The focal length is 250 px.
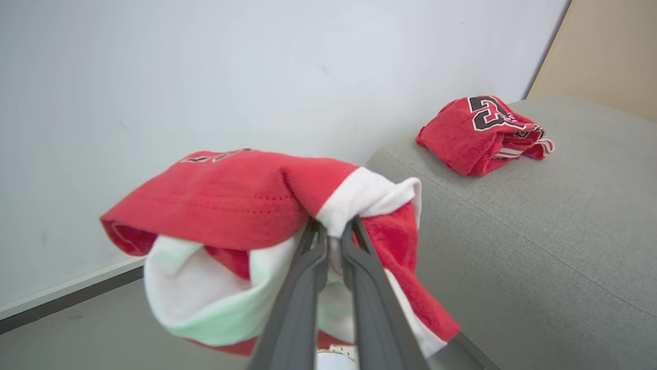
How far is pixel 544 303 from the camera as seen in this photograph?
33.1 cm

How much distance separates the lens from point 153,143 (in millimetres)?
478

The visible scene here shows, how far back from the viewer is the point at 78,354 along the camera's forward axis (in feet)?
1.520

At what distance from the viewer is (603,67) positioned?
3.400 feet

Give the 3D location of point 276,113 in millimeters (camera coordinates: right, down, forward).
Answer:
(-124, -198, 597)

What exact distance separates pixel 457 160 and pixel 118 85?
22.91 inches

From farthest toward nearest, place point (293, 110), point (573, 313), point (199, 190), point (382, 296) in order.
point (293, 110)
point (573, 313)
point (199, 190)
point (382, 296)

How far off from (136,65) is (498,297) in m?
0.691

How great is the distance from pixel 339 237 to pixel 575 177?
0.539 meters

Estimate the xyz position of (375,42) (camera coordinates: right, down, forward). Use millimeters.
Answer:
(122, -402, 644)

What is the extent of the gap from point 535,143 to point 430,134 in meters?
0.181

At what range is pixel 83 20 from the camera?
0.336 meters

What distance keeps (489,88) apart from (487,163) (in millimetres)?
954

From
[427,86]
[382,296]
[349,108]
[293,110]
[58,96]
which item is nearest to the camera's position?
[382,296]

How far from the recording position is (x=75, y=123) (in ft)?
1.287

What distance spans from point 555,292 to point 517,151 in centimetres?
22.5

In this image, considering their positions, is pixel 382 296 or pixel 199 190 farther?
pixel 199 190

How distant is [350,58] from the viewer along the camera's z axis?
2.062 feet

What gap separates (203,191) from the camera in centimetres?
9.4

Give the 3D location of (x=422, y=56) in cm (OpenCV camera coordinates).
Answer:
(29.2, -43.7, 76.7)

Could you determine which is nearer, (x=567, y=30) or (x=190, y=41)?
(x=190, y=41)

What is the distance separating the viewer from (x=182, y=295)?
0.090 metres

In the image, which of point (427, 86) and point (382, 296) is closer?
point (382, 296)
